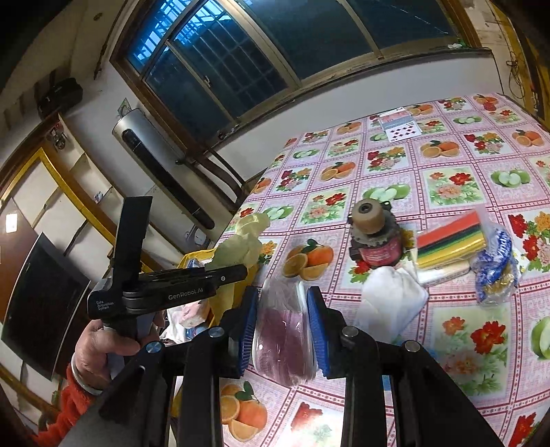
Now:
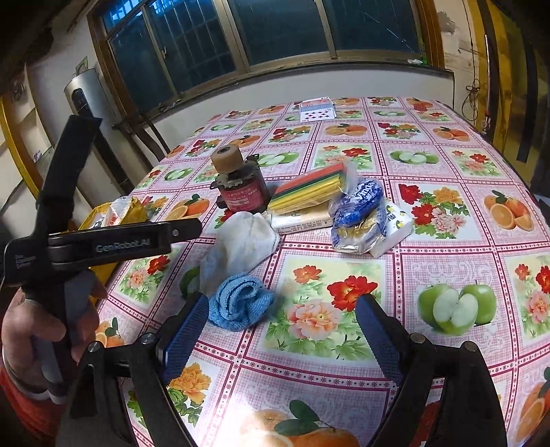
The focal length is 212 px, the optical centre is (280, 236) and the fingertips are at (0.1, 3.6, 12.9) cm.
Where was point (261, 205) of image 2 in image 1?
[398, 255]
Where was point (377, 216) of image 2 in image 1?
[512, 270]
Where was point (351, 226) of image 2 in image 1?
[493, 282]
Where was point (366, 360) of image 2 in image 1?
[496, 392]
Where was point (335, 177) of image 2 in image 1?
[479, 234]
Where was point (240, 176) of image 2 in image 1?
[382, 232]
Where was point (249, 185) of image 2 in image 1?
[391, 240]
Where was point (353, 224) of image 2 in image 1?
[495, 280]
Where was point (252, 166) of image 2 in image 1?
[389, 219]
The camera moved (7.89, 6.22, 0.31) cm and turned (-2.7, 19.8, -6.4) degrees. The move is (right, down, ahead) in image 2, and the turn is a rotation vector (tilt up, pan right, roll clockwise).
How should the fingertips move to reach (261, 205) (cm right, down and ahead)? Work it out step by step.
Match in image 1: (398, 255)
Lens distortion: too large to triangulate
Depth by eye ≈ 26.2 cm
Right of the camera ≈ -2.4 cm
Down from the camera ≈ -4.0 cm
Offset = (right, down, depth) - fingertips = (-2.4, -4.0, 26.2) - (0.1, 3.6, 12.9) = (-2.5, -7.6, 13.3) cm
Between the fingers? no
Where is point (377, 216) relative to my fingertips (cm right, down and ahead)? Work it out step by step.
Match in image 1: (512, 270)
Lens distortion: too large to triangulate
Depth by eye ≈ 15.9 cm
Right of the camera ≈ 7.9 cm
Down from the camera ≈ -1.7 cm
Offset = (right, down, depth) - fingertips = (7.9, -1.7, 15.9) - (0.1, 3.6, 12.9) = (7.8, -5.3, 3.0) cm
Between the fingers? no
